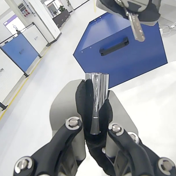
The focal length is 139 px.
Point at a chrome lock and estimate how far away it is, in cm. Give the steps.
Location: (98, 96)
Edges: (97, 72), (97, 134)
Size in pixels = 134 - 72 = 62 px
Real size: about 4.9 cm
Depth = focal length * real size / size in pixels = 139 * 4.9 / 62 = 11.0 cm
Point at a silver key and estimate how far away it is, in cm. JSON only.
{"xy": [136, 27], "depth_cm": 10.0}
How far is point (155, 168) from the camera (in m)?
0.071
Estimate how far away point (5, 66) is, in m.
3.688
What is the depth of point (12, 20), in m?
5.132
